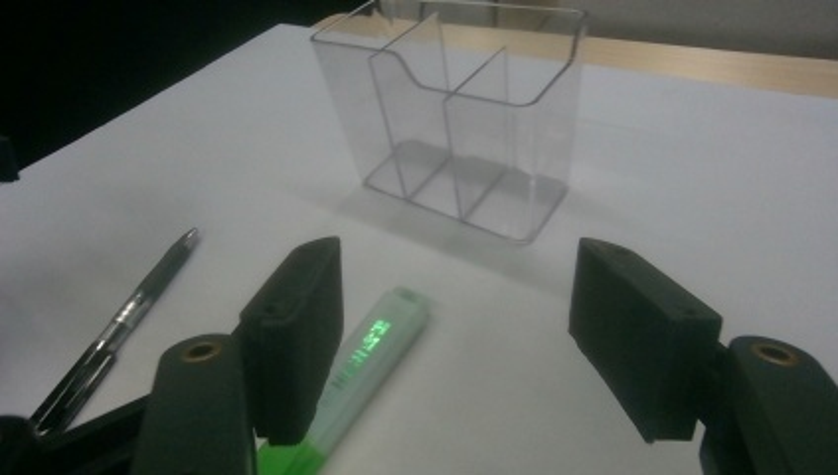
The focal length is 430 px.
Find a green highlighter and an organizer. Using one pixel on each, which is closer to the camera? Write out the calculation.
Green highlighter: pixel (376, 345), depth: about 19.3 cm
Organizer: pixel (451, 74), depth: about 25.2 cm
Depths: 19.3 < 25.2
Answer: green highlighter
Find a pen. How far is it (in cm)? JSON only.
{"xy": [50, 420], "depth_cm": 20.5}
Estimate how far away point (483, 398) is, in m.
0.183
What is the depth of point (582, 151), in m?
0.284
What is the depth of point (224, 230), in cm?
28.8
